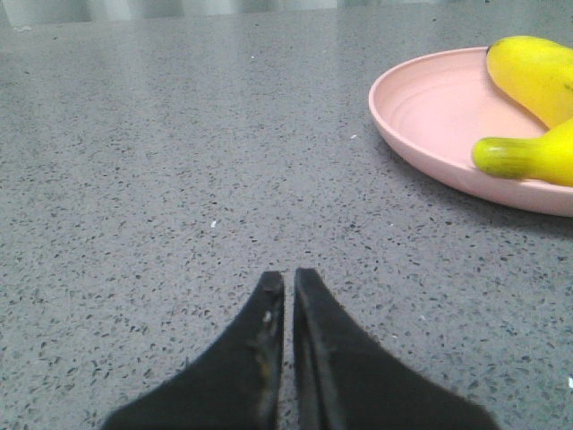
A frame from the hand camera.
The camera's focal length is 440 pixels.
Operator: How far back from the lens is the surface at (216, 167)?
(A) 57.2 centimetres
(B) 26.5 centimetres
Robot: B
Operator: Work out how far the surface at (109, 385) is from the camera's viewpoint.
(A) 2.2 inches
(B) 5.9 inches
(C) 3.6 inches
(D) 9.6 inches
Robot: B
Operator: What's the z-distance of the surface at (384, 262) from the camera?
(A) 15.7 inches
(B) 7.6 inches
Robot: B
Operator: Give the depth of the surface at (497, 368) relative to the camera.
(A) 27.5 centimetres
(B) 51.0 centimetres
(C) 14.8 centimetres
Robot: C
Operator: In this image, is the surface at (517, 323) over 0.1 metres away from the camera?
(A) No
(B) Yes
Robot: B
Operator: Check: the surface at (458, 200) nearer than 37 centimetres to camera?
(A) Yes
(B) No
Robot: A
